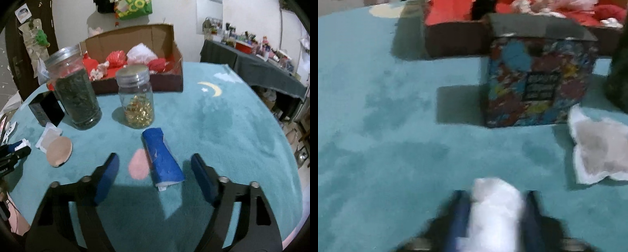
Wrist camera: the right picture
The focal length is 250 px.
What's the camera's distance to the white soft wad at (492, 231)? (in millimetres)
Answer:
approximately 93 mm
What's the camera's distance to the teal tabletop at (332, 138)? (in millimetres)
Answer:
approximately 156 mm
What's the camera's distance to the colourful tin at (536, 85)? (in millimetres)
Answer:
approximately 145 mm
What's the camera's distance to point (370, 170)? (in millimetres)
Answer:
approximately 138 mm
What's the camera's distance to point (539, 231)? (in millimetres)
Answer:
approximately 83 mm
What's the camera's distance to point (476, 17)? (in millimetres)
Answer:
approximately 285 mm
